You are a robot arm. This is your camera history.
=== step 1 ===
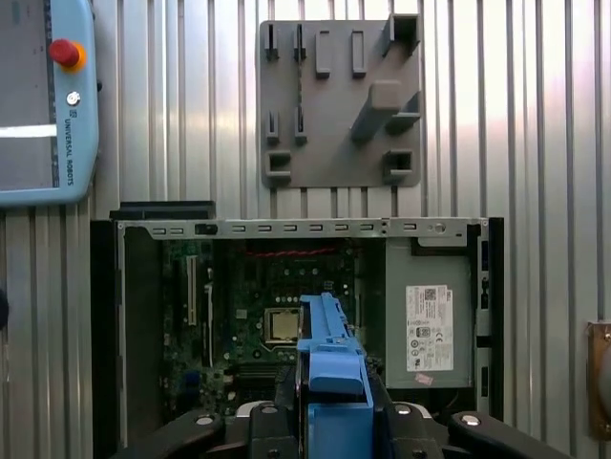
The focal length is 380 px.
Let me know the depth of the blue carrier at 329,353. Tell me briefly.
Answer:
It's about 13.9 cm away.
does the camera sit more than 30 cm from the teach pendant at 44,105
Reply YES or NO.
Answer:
YES
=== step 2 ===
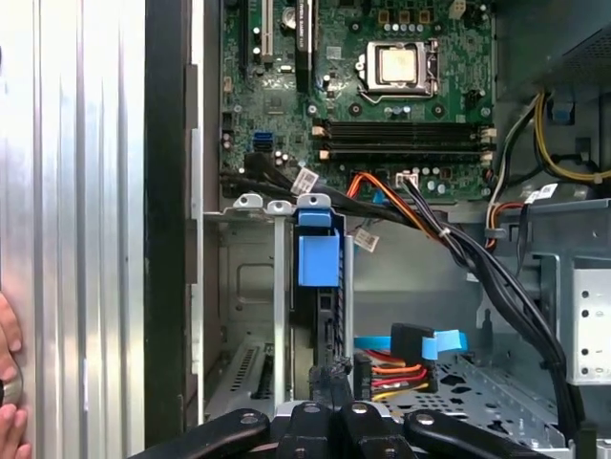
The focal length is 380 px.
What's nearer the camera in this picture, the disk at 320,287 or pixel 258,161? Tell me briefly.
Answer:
The disk at 320,287, it seems.
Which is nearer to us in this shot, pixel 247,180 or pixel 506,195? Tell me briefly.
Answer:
Pixel 247,180 is closest.
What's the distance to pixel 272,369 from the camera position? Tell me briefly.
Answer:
Roughly 27.9 cm from the viewpoint.
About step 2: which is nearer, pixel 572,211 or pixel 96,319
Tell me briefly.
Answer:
Looks like pixel 572,211.
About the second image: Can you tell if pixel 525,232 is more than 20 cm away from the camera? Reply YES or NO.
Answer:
YES
